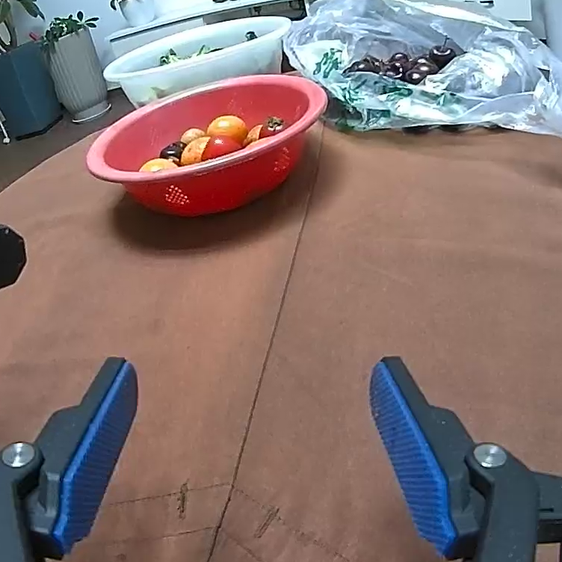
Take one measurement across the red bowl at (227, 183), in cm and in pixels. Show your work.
Actual span: about 14.6 cm
Edges: (112, 181), (319, 115)
Apparent span = sqrt((319 - 112)^2 + (181 - 115)^2) = 217 px
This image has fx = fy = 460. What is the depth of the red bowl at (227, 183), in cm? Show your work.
Distance from the camera = focal length * actual span / apparent span = 460 * 14.6 / 217 = 30.9 cm
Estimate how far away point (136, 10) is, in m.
2.020
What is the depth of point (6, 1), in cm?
204.4
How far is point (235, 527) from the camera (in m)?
0.150
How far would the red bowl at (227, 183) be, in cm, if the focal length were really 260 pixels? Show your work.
Distance from the camera = focal length * actual span / apparent span = 260 * 14.6 / 217 = 17.5 cm
